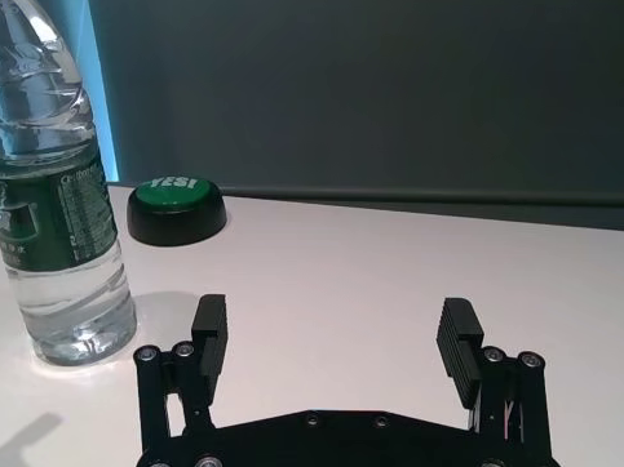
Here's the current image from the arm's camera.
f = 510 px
<question>I need to know: is point (128, 137) over 42 cm from the camera?</question>
<answer>Yes</answer>
<question>Need depth of point (239, 96) from the camera. In cm, please. Leave out the unit.</question>
<answer>96.2</answer>
<question>How far into the scene is point (379, 101), counting from the camera? In cm, please. Leave out the unit.</question>
<answer>94.4</answer>
<question>is point (436, 307) closer than 20 cm to the camera</question>
<answer>No</answer>
<question>What depth does the camera see point (308, 434) at? In cm, please. Leave out the unit.</question>
<answer>10.8</answer>
<question>From the camera, how far is point (451, 252)? In cm, please. Leave out the unit.</question>
<answer>41.8</answer>
<question>How far away does point (176, 47) sit from the point where this was shot? In cm, please. Leave out the unit.</question>
<answer>92.7</answer>
